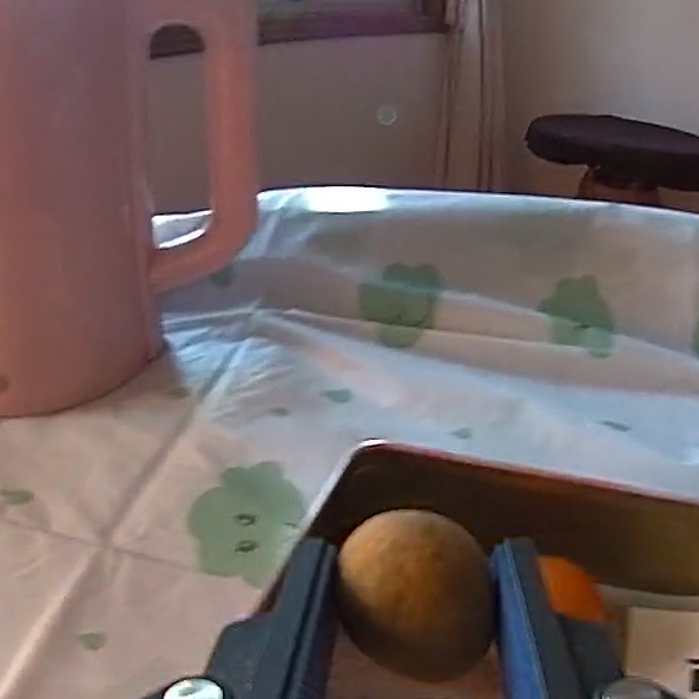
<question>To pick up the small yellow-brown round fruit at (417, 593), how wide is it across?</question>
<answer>Roughly 2.4 cm.</answer>
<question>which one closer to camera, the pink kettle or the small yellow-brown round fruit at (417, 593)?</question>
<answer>The small yellow-brown round fruit.</answer>
